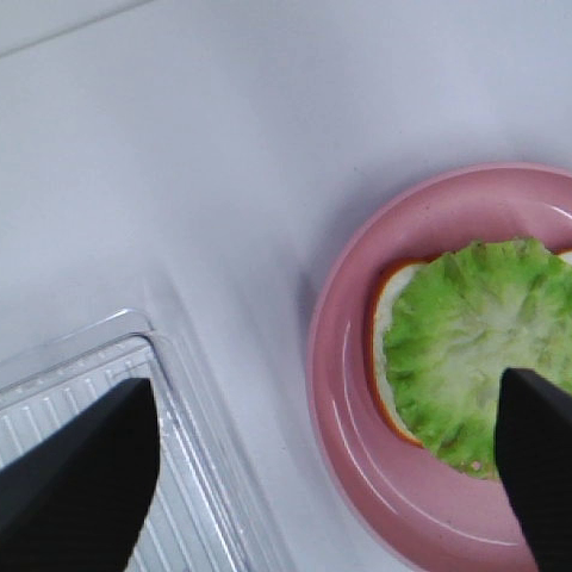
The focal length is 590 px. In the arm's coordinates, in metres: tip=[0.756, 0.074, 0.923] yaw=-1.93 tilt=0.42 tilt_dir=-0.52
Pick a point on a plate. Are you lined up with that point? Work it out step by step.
Plate: pixel (442, 518)
Going straight down, the gripper lands at: (288, 338)
Gap right in the image ~ 0.081 m
Gap up in the image ~ -0.090 m
Image right, in the arm's axes = (cos(yaw), sin(yaw)) = (cos(-1.93), sin(-1.93)) = (-0.352, -0.936)
Image up, in the arm's axes = (-sin(yaw), cos(yaw)) = (0.936, -0.352)
Move = gap right * image right + gap up * image up = 0.081 * (-0.352, -0.936) + (-0.090) * (0.936, -0.352) = (-0.113, -0.044) m
New position = tip + move = (0.756, 0.074) + (-0.113, -0.044) = (0.643, 0.030) m
Length of the move = sqrt((-0.113)**2 + (-0.044)**2) = 0.121 m
Lined up (within 0.02 m)? 0.121 >= 0.02, so no
